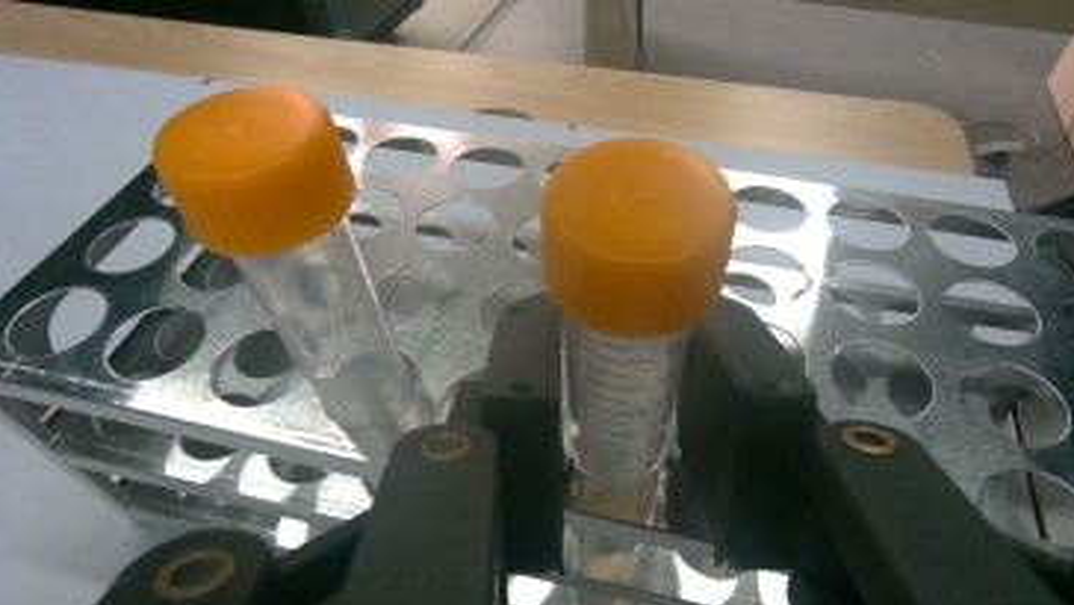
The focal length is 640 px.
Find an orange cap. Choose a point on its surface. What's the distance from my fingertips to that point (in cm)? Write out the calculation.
Where the fingertips would meet: at (625, 391), depth ≈ 11.2 cm
Orange cap: at (252, 166), depth ≈ 7.1 cm
Ahead = object depth - fingertip depth = 7.1 - 11.2 = -4.1 cm
Right of the fingertips ≈ -4.5 cm
Down from the fingertips ≈ -2.7 cm
Distance = sqrt(ahead^2 + right^2 + down^2) = sqrt((-4.1)^2 + (-4.5)^2 + (-2.7)^2) = 6.7 cm
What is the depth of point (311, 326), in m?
0.092
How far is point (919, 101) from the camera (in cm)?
168.5
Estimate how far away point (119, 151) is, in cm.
29.9
